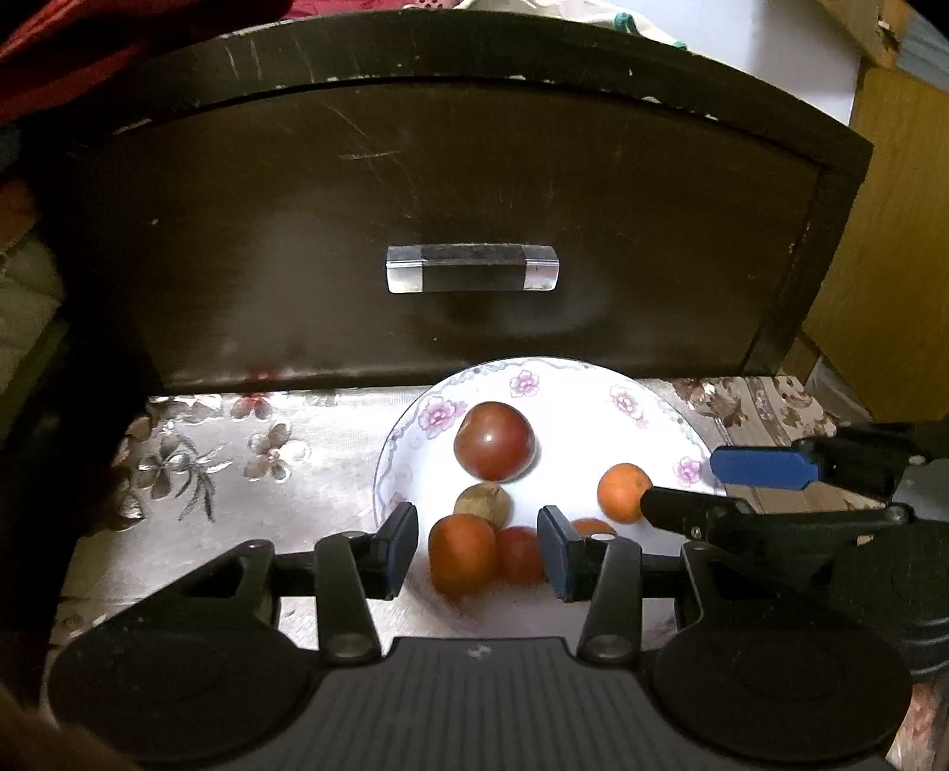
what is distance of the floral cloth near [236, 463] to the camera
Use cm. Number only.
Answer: 24.0
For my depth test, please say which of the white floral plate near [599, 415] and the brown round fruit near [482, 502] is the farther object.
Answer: white floral plate
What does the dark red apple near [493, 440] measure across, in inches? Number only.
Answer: 1.6
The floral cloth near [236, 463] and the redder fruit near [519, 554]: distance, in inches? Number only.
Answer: 6.9
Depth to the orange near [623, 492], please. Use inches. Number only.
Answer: 8.3
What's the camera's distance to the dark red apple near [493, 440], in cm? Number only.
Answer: 21.8
